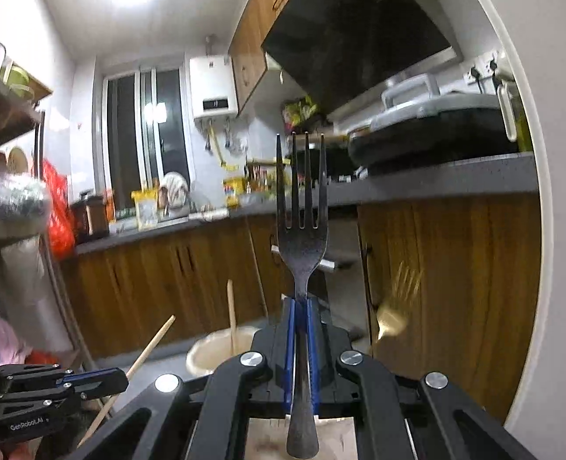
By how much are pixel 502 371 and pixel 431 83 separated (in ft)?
1.63

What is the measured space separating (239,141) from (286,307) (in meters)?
2.13

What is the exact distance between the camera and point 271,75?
1.40m

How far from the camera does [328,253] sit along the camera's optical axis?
0.75 metres

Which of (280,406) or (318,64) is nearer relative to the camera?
(280,406)

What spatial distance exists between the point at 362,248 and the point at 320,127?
4.071ft

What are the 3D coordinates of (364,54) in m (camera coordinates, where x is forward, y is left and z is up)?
(0.929, -0.334, 0.751)

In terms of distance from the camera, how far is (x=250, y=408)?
6.5 cm

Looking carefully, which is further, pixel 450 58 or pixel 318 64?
pixel 318 64

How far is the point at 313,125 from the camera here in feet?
5.40

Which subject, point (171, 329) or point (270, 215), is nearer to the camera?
point (270, 215)

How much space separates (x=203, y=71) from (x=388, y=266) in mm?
2048

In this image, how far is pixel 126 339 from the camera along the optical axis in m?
1.34

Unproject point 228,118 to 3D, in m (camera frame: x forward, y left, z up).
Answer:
(2.030, 0.447, 0.906)

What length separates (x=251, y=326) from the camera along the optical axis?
4.985 feet

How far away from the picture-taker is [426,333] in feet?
1.42

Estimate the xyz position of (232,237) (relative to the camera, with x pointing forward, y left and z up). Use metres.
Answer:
(1.562, 0.298, -0.045)

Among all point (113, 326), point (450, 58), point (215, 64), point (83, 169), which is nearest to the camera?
point (450, 58)

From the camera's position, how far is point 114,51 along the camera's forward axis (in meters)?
1.63

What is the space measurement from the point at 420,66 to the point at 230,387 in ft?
3.69

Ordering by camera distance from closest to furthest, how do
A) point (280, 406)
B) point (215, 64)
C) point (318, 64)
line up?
point (280, 406) < point (318, 64) < point (215, 64)

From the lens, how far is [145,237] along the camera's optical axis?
4.530 feet

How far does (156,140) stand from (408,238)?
2.16 meters
